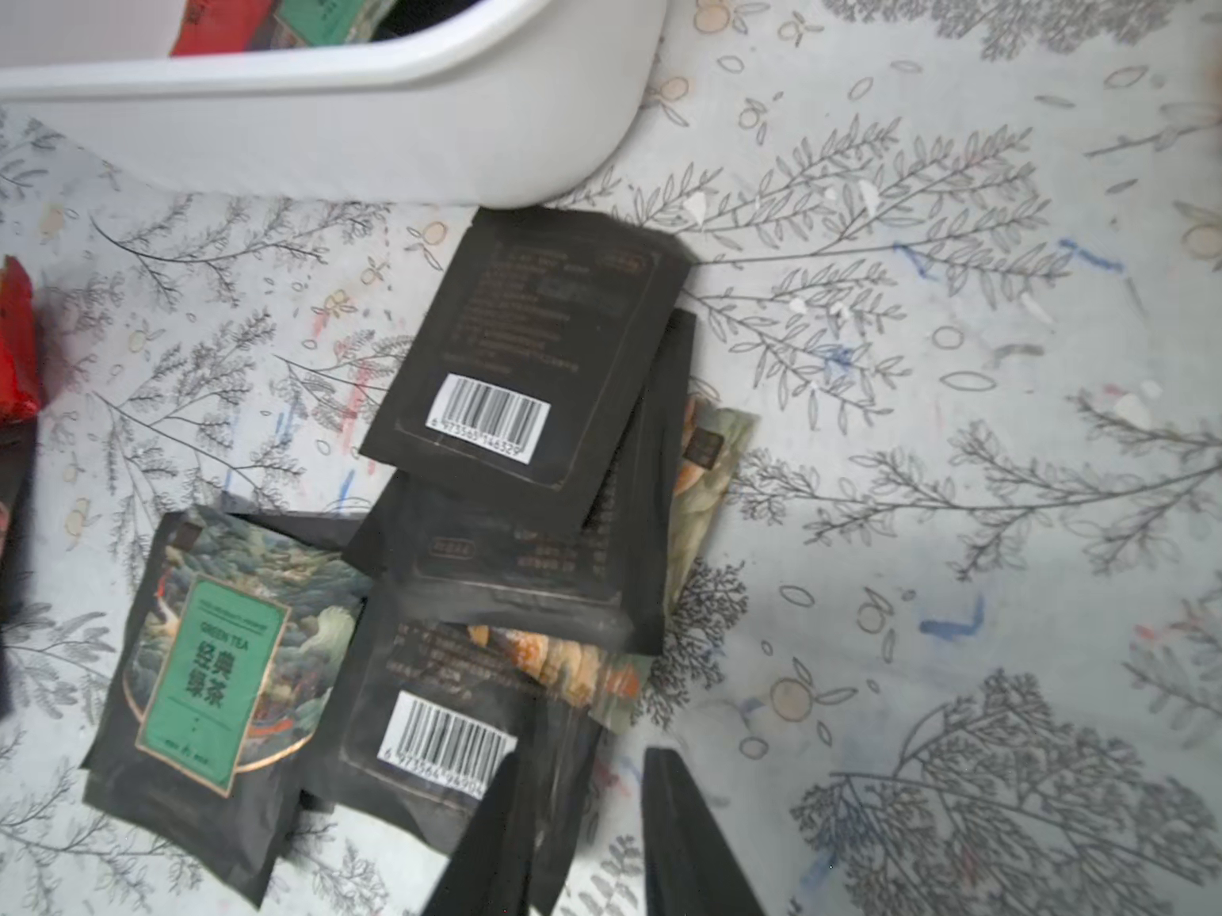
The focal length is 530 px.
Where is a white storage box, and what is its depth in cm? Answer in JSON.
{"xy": [482, 110], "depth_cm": 12.7}
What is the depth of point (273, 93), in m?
0.129
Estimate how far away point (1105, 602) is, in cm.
11.4
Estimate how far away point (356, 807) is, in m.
0.140
